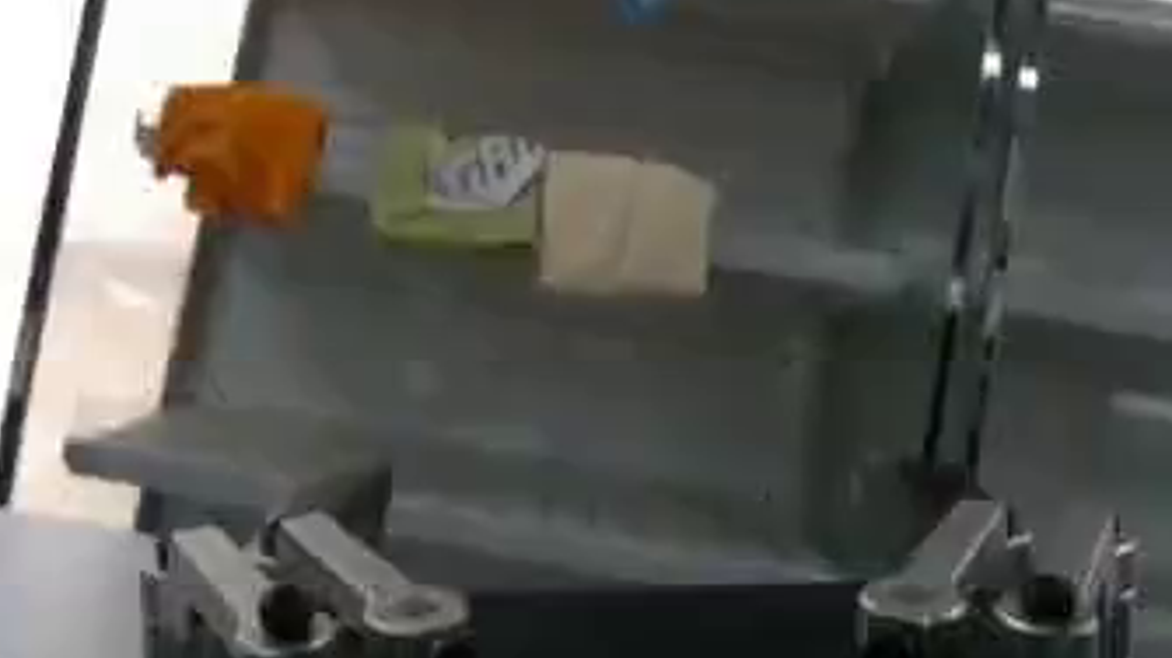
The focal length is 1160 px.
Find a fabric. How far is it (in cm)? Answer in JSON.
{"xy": [243, 134], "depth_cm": 129.4}
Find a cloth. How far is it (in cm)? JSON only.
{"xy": [624, 204], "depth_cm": 130.9}
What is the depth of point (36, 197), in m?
1.91
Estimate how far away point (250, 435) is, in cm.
145.3
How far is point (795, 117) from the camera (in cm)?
170.5
